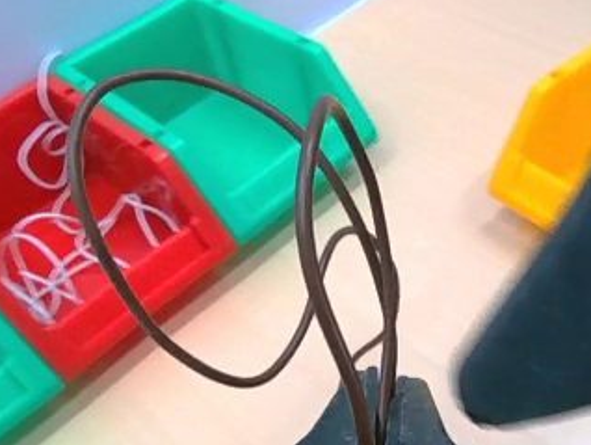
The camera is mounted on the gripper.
- Of the two, the spot at pixel (145, 26) and the spot at pixel (376, 442), which one is farther back?
- the spot at pixel (145, 26)
- what is distance of the spot at pixel (21, 41) to the camera
- approximately 19.9 inches
- If you stretched a string from the spot at pixel (134, 25) straight to the spot at pixel (452, 246), how long would it be?
- approximately 10.6 inches
- camera to the spot at pixel (452, 246) longer than camera to the spot at pixel (134, 25)? Return a boolean.
- false
